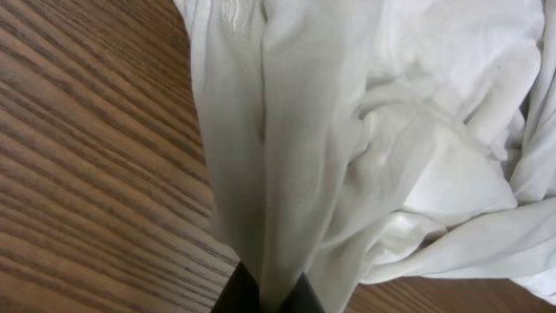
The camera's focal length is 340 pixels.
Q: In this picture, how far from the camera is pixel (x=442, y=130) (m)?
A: 0.192 metres
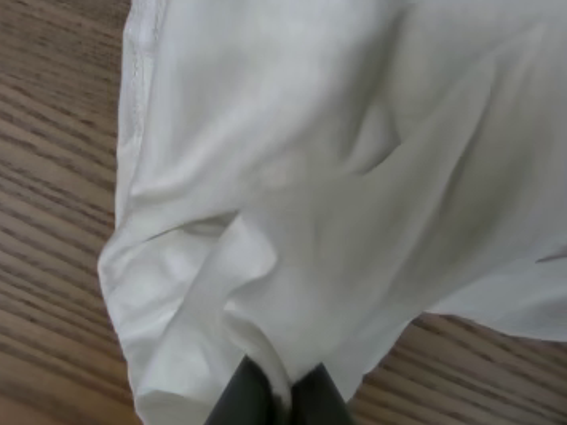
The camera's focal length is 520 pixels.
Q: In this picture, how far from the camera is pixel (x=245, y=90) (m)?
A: 0.139 metres
